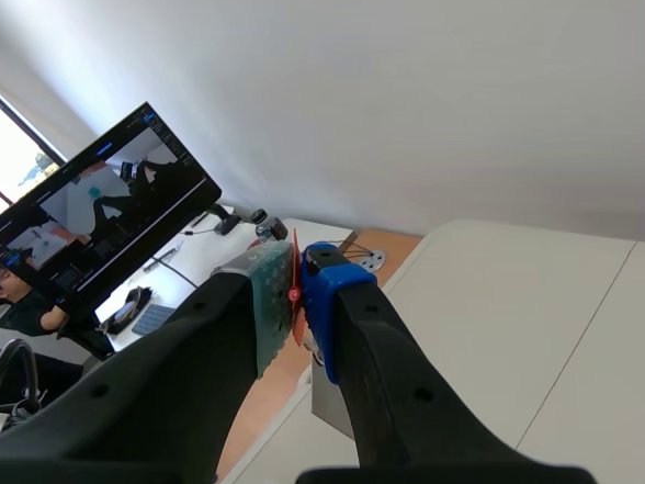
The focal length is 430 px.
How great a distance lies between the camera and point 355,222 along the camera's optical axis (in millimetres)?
1200

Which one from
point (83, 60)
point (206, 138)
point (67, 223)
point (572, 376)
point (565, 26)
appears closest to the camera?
point (572, 376)

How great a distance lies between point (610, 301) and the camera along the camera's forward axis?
0.415m

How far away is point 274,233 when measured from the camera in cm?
105.3

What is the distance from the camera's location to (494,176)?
0.721 metres

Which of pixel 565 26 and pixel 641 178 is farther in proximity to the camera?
pixel 641 178

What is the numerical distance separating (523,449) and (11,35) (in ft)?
9.623

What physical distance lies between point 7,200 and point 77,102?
1.059 metres

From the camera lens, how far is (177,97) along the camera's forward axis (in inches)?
55.58

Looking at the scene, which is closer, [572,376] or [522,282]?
[572,376]

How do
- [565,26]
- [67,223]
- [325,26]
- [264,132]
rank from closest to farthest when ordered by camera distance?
[565,26], [325,26], [264,132], [67,223]

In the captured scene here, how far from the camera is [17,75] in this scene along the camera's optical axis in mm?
2598

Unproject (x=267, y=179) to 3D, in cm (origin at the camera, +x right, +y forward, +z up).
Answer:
(-17.9, 141.0, 20.3)

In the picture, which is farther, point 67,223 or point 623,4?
point 67,223

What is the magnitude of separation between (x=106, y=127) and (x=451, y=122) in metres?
2.241

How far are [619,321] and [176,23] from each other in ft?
3.713

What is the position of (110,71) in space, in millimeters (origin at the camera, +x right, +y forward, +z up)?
(-815, 1676, 654)

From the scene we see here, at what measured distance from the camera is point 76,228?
1289 millimetres

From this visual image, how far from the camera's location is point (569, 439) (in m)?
0.349

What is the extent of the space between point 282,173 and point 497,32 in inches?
32.89

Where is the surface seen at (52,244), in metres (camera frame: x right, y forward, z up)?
(-0.785, 1.267, -0.006)

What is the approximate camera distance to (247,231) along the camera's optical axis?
5.178ft

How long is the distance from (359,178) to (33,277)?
0.983m
